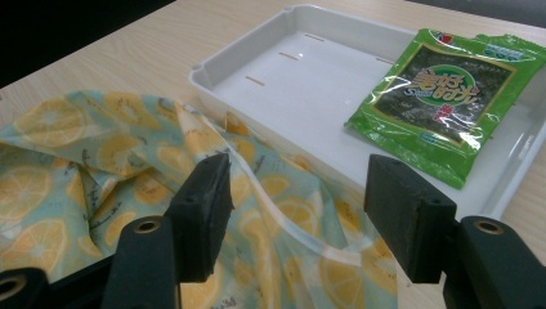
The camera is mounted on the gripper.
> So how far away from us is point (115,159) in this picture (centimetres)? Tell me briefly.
Measured from the camera, point (115,159) is 25.0 centimetres away.
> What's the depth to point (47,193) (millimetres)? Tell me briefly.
The camera sees point (47,193) at a depth of 237 millimetres.
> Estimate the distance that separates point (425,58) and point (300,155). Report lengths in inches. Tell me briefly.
From point (425,58) to point (300,155) it is 6.5 inches.
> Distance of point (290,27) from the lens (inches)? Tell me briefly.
Along the camera's viewing axis, point (290,27) is 15.8 inches out.
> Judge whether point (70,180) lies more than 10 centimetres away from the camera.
yes
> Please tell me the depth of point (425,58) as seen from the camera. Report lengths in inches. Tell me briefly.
Measured from the camera, point (425,58) is 10.9 inches away.
